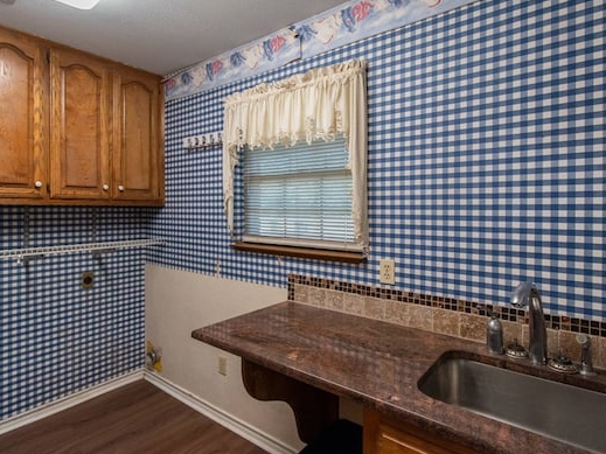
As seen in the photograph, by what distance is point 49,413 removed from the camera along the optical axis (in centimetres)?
241

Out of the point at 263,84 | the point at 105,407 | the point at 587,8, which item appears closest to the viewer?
the point at 587,8

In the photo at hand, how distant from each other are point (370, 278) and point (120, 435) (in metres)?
1.79

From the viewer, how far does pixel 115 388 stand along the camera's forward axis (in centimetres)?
274

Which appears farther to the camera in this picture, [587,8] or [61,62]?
[61,62]

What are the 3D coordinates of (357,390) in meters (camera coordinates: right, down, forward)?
(0.15, 0.46, 1.06)

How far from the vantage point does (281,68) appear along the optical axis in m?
2.02

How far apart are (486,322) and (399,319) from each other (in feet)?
1.11

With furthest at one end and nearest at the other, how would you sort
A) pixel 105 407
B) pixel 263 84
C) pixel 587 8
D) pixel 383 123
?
pixel 105 407, pixel 263 84, pixel 383 123, pixel 587 8

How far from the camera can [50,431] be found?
2.25 meters

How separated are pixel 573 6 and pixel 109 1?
1882 millimetres

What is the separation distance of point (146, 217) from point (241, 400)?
5.10 feet

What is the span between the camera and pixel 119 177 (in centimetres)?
245

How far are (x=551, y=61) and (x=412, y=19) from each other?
56 centimetres

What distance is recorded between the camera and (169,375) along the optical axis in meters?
2.75

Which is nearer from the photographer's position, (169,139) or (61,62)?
(61,62)

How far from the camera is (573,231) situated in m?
1.26

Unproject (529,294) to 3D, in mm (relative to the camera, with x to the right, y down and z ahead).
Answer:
(716, 214, 1200)

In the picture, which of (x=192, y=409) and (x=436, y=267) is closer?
(x=436, y=267)

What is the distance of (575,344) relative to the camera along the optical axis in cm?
126

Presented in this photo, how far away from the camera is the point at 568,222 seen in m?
1.27

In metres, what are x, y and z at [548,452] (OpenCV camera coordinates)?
(0.53, 0.48, 0.82)

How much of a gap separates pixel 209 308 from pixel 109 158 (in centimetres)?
118
